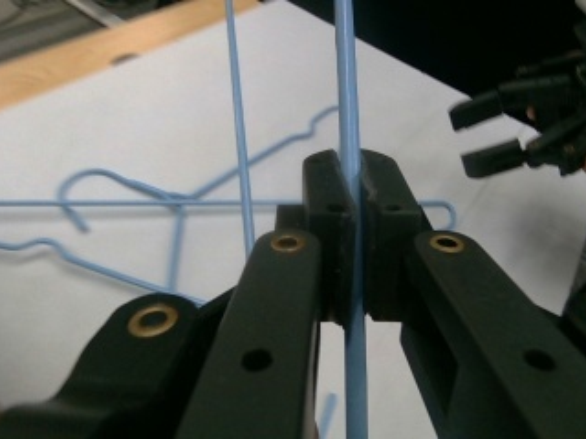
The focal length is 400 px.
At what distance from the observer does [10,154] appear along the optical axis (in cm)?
34.9

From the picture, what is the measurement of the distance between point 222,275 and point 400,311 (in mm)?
228

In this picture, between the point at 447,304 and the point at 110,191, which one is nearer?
the point at 447,304

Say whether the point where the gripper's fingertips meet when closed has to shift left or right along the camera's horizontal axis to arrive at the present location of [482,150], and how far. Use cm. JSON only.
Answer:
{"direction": "right", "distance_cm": 12.5}

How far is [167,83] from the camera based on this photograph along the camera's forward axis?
43.4 centimetres

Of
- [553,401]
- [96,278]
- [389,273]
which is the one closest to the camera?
[553,401]

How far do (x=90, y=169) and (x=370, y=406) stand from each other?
292 mm

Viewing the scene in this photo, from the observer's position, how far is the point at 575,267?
34.2cm

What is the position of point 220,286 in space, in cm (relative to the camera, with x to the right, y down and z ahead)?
(-5.3, 4.9, 29.7)

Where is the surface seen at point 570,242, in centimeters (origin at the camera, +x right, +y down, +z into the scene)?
(26.4, 2.2, 36.0)

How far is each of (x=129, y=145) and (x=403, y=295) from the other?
344 millimetres

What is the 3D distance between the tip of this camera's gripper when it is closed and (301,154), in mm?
291

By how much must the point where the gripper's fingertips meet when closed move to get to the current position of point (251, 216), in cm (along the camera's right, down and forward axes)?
(-4.5, 0.2, 22.5)

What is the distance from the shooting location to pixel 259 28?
1.735 feet

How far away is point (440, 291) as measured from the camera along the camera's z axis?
2.56 inches

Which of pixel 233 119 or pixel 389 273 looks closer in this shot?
pixel 389 273

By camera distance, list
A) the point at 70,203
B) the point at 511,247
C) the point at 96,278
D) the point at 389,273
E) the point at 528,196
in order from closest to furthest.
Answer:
the point at 389,273, the point at 96,278, the point at 70,203, the point at 511,247, the point at 528,196

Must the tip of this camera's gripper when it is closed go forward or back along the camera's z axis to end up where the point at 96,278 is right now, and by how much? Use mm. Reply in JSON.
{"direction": "forward", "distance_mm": 182}

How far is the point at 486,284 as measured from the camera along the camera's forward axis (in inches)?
2.56

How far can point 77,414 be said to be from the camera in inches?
1.85

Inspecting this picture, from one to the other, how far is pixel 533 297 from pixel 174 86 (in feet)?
1.322

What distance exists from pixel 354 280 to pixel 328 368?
0.641 ft

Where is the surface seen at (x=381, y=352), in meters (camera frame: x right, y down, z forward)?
(0.063, 0.094, 0.279)

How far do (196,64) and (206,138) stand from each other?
0.124 meters

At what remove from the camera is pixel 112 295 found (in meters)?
0.283

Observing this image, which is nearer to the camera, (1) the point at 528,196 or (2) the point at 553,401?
(2) the point at 553,401

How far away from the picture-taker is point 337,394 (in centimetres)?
25.9
